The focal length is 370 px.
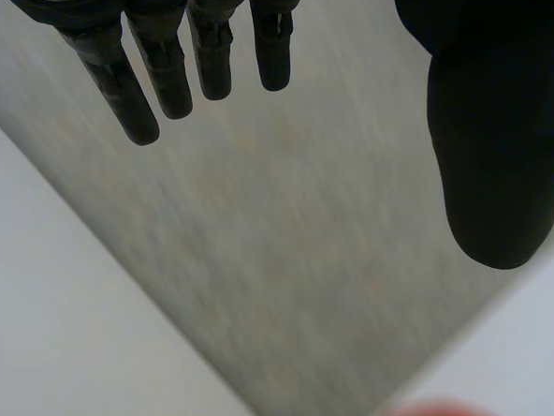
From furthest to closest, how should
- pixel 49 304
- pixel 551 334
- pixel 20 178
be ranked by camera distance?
pixel 20 178, pixel 551 334, pixel 49 304

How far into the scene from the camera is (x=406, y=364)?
53.9 cm

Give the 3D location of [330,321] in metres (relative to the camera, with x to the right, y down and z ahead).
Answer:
(0.080, 0.170, 0.543)

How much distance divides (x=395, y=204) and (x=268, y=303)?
9.56 inches

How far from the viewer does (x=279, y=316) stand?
21.39 inches

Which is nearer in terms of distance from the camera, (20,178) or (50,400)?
(50,400)

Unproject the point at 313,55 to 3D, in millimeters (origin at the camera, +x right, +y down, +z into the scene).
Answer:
(57, -236, 573)

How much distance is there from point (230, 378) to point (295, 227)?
0.245 metres

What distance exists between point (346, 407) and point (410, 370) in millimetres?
110

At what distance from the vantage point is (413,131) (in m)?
0.564

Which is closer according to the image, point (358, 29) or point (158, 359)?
point (158, 359)

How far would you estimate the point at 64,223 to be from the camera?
50.3cm

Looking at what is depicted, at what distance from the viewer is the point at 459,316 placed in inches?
21.42

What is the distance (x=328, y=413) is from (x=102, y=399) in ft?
1.121

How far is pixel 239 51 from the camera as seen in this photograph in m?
0.573

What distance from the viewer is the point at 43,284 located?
0.375m

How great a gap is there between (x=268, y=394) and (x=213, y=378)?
8.6 cm

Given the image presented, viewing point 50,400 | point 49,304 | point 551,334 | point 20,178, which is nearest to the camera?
point 50,400

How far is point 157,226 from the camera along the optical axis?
553 mm

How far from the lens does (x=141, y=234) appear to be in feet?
1.810

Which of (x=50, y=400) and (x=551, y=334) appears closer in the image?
(x=50, y=400)

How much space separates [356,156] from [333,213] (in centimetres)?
9.3

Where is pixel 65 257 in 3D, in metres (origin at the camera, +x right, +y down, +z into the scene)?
(-0.257, 0.060, 0.445)
